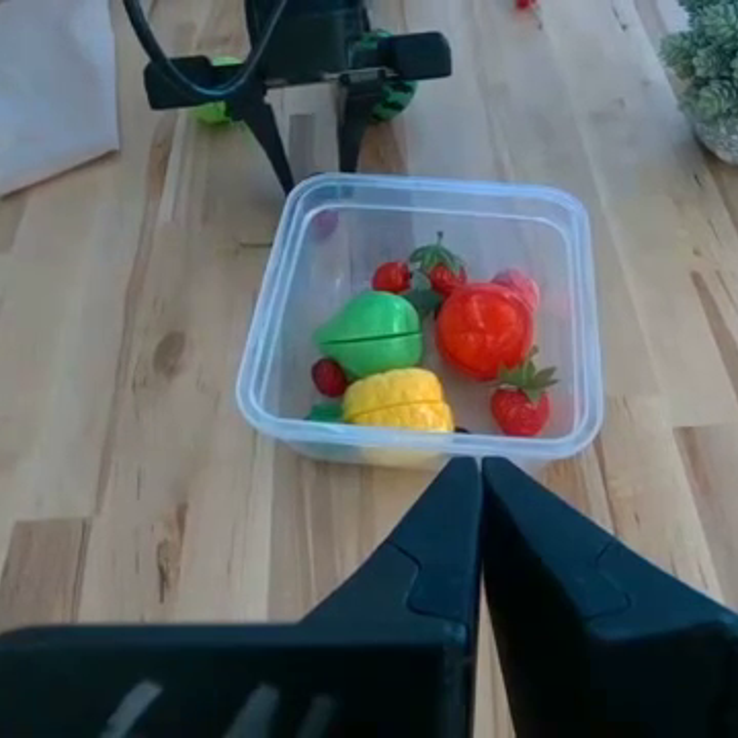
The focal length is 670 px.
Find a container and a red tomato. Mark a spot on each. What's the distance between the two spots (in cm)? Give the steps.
Container: pixel (357, 216), depth: about 39.6 cm
Red tomato: pixel (484, 316), depth: about 36.2 cm
Difference in the image plane: about 9.5 cm
Depth difference = 39.6 - 36.2 = 3.4 cm
Total distance = sqrt(difference in the image plane^2 + depth difference^2) = sqrt(9.5^2 + 3.4^2) = 10.1 cm
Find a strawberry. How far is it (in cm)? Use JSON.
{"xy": [521, 402], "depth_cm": 35.7}
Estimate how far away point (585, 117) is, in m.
0.523
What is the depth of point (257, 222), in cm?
45.6
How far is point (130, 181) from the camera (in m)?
0.479
